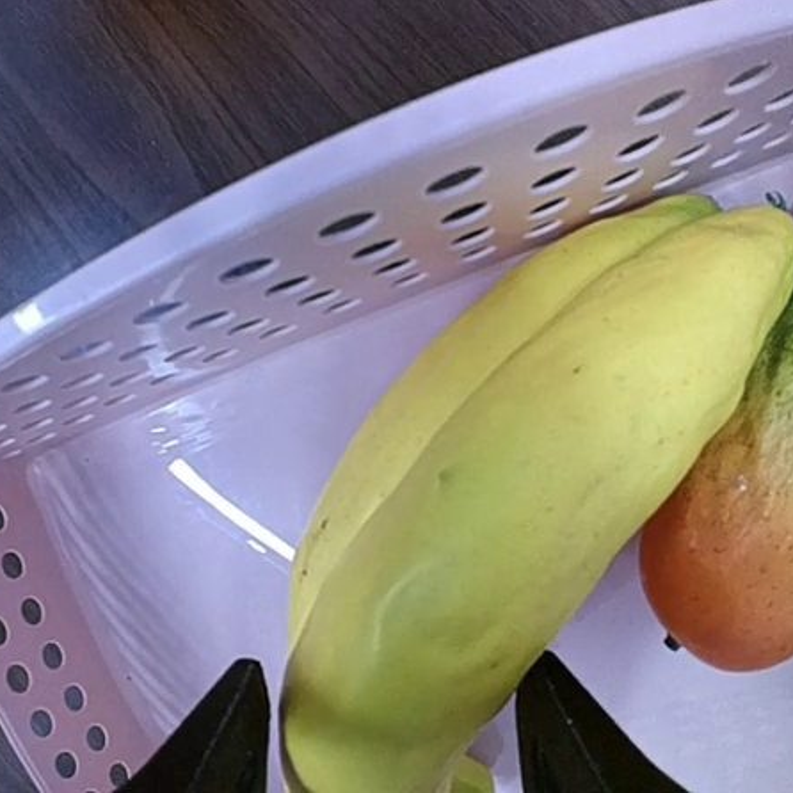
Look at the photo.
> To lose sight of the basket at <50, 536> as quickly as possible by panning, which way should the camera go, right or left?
right
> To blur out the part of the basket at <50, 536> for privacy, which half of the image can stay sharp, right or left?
right
